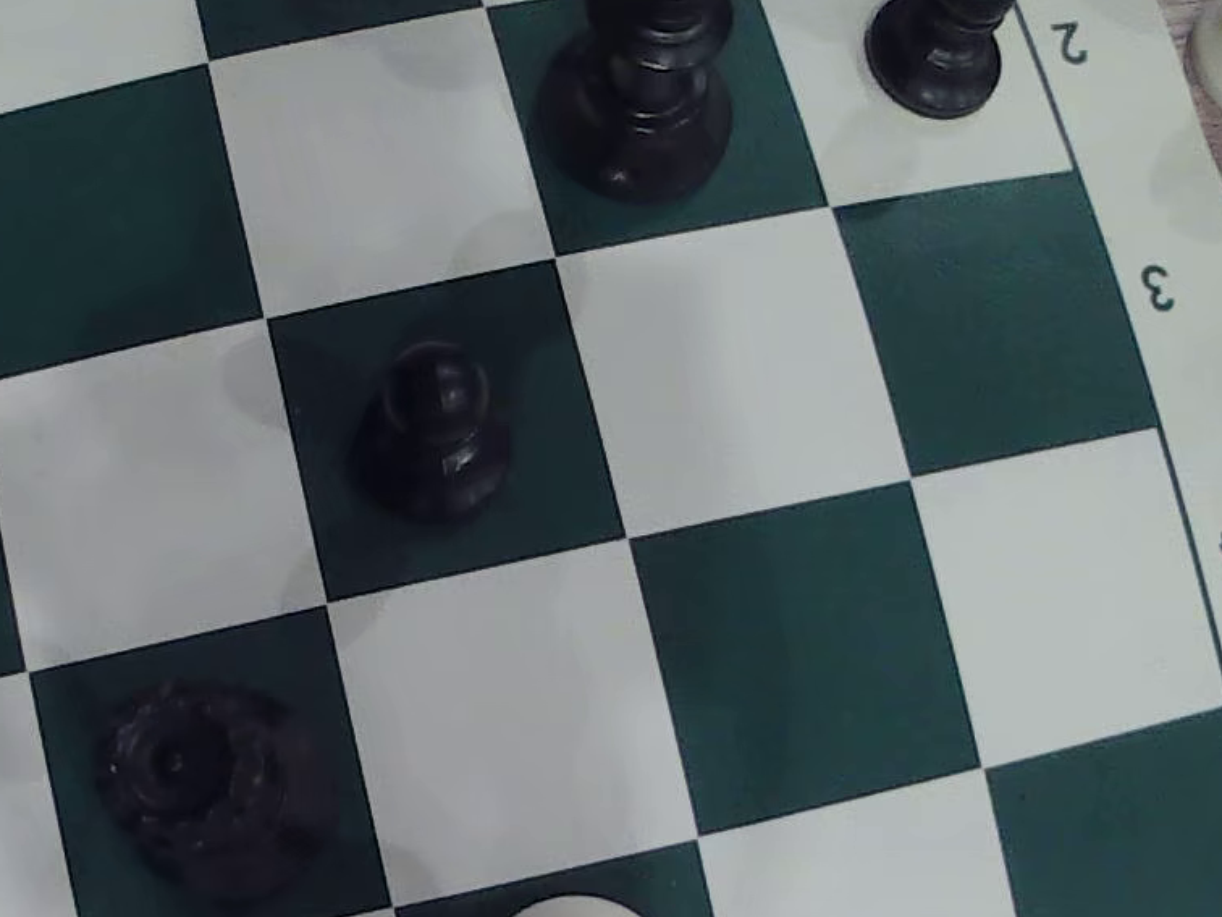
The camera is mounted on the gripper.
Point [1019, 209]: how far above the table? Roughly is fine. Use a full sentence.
Point [1019, 209] is 0 millimetres above the table.
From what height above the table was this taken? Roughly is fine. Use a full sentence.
The lens's height over the table is 240 millimetres.
